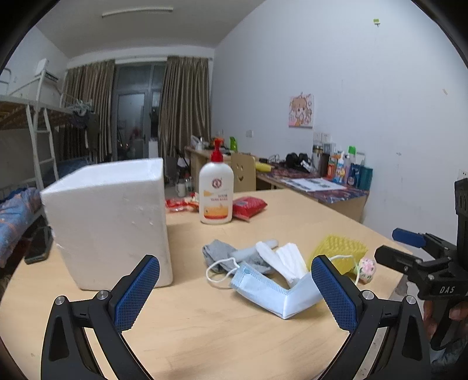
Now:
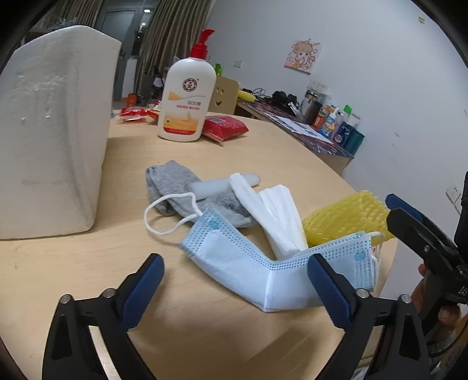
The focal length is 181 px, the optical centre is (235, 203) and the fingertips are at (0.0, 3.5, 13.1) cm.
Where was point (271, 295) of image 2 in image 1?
[287, 308]
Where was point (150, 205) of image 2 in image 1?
[208, 268]
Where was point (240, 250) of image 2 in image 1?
[264, 284]
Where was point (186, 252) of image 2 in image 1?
[233, 288]
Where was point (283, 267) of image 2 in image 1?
[291, 290]
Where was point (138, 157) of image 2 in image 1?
[190, 238]
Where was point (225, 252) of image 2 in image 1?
[255, 285]
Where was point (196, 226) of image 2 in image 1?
[237, 273]
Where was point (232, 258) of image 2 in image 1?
[259, 288]
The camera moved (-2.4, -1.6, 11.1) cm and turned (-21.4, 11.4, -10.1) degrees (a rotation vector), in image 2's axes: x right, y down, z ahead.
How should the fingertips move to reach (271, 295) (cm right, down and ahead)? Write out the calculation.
Match in image 1: (287, 308)
Lens distortion: too large to triangulate
Depth by eye ≈ 12.8 cm
Right of the camera ≈ 2.9 cm
Down from the camera ≈ 7.3 cm
From the fingertips = (right, down, depth) - fingertips = (2.9, 7.3, 12.8) - (0.0, 3.5, 13.1) = (2.9, 3.8, -0.3) cm
Between the fingers? no
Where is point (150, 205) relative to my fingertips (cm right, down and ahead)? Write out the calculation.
Match in image 1: (208, 268)
Lens distortion: too large to triangulate
Depth by eye ≈ 14.9 cm
Right of the camera ≈ -7.6 cm
Down from the camera ≈ 0.2 cm
From the fingertips = (right, down, depth) - fingertips = (-7.6, 0.2, 14.9) - (0.0, 3.5, 13.1) = (-7.6, -3.3, 1.8) cm
Between the fingers? no
